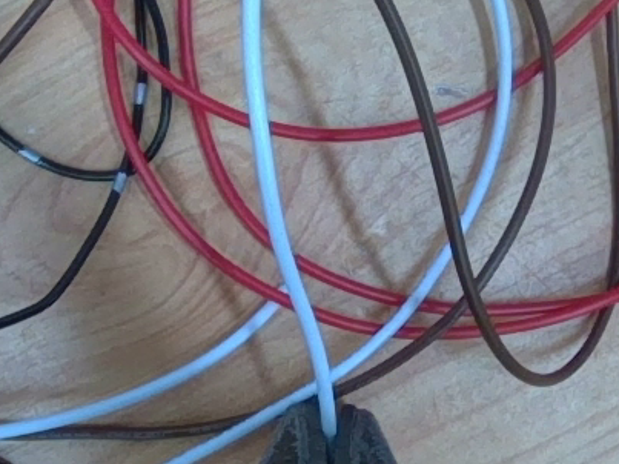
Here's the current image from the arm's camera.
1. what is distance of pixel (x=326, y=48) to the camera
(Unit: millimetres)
roughly 148 mm
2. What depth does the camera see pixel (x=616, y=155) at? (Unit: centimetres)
roughly 15.5 cm
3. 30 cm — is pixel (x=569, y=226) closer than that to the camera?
yes
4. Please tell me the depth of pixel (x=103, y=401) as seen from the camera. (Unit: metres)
roughly 0.146 m
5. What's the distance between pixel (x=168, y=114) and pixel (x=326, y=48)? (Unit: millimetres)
roughly 25 mm
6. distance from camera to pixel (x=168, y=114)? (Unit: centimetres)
roughly 14.2 cm
